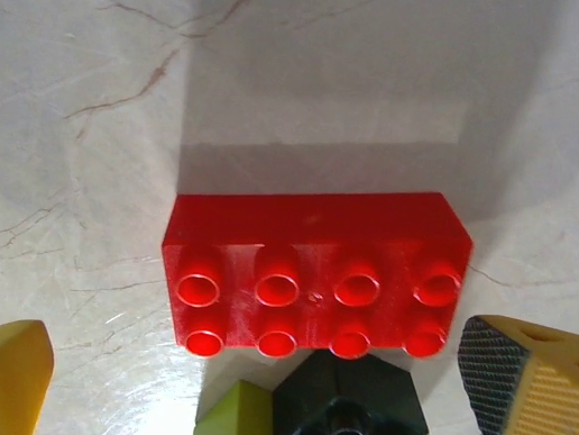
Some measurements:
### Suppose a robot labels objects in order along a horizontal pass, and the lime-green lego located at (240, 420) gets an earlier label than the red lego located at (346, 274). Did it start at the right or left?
Left

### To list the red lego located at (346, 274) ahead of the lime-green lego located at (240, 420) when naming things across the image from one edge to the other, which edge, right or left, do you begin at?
Right

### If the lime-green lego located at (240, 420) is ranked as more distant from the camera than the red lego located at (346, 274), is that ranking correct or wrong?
Correct

